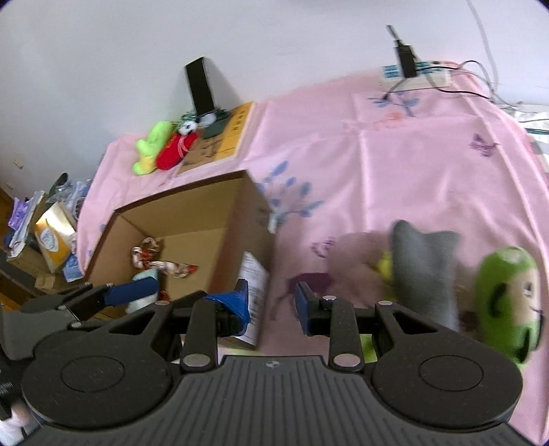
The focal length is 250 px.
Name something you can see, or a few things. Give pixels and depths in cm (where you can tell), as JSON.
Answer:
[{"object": "grey plush", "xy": [425, 271], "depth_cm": 19.1}, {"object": "box", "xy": [192, 213], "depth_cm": 42.2}, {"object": "green plush", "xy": [508, 302]}]

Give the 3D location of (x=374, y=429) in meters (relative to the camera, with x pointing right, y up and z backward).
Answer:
(0.019, -0.039, -0.034)

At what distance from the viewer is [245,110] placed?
676 mm

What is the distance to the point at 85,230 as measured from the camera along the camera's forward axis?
699mm

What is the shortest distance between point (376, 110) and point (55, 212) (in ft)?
3.562

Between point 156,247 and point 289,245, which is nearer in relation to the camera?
point 289,245

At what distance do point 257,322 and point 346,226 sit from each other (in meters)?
0.173

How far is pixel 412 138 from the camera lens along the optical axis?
37.8cm

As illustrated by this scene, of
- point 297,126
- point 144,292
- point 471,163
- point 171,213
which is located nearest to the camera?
point 144,292

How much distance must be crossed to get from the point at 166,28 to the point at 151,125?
1.232 ft

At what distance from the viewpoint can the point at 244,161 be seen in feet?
1.672

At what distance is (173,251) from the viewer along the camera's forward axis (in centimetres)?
46.4

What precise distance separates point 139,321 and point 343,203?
1.088 ft

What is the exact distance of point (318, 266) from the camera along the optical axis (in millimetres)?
326

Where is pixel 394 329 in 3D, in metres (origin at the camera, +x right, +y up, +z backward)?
(0.036, -0.032, -0.067)

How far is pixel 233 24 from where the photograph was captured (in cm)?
49.7

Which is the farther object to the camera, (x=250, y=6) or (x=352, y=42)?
(x=352, y=42)

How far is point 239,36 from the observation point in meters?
0.525
